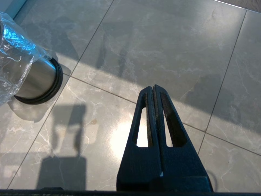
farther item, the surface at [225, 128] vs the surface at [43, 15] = The surface at [43, 15]
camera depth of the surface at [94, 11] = 32 in
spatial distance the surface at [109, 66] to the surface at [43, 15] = 17 in
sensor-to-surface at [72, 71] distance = 30 in
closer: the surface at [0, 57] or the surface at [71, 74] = The surface at [0, 57]
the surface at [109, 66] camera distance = 29 in
